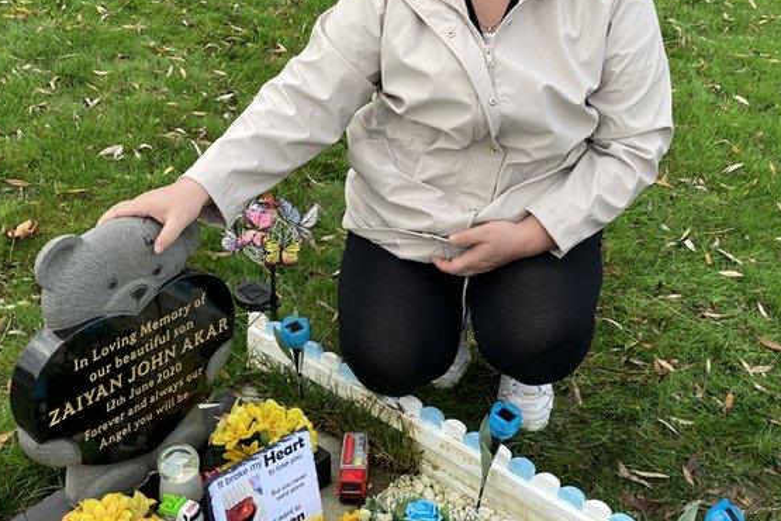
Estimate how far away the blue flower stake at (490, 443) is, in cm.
246.7
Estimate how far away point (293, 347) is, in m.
2.902
